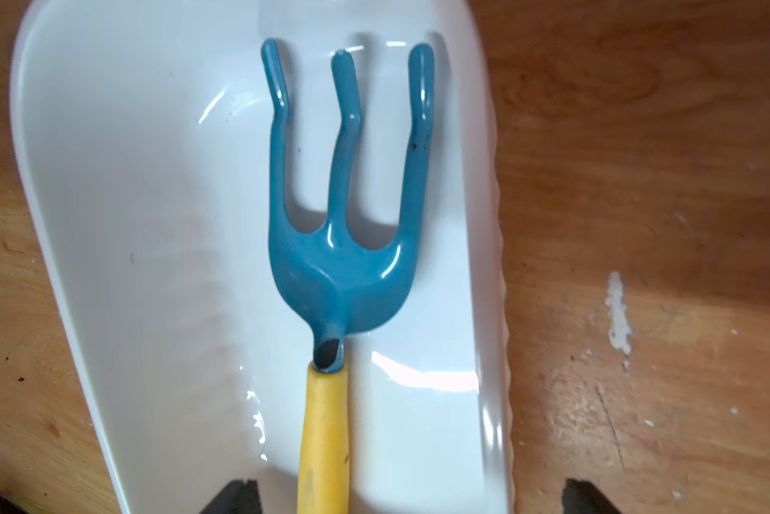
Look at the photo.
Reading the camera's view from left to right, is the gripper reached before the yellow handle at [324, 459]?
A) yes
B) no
B) no
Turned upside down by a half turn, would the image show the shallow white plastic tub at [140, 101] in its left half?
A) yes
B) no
B) no
